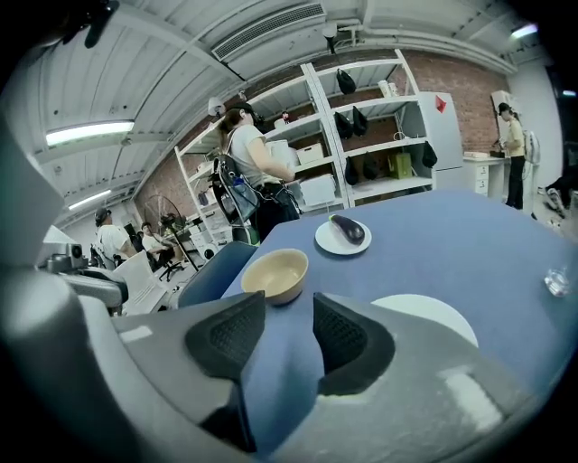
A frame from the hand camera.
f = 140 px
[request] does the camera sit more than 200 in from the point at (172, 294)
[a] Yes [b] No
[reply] b
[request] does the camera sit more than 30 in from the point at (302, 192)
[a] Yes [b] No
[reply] a
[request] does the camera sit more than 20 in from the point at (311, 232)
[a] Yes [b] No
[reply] b
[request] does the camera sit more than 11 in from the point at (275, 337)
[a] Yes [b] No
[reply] b
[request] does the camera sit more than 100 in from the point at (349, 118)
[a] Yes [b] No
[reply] b
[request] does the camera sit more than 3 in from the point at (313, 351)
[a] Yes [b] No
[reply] a
